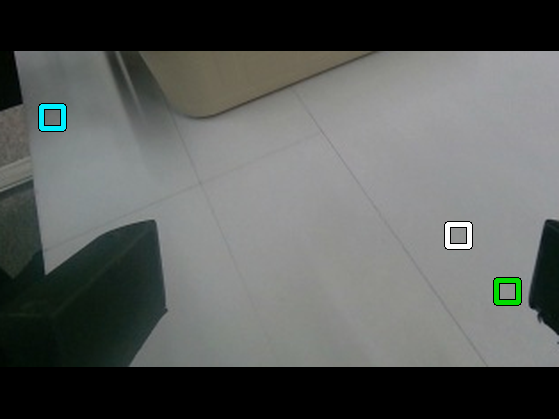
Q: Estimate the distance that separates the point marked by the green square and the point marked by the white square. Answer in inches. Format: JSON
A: {"result_in": 1.6}
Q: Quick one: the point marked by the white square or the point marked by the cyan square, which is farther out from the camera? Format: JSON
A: {"result": "point marked by the cyan square"}
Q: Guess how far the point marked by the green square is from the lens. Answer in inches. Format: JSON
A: {"result_in": 7.9}
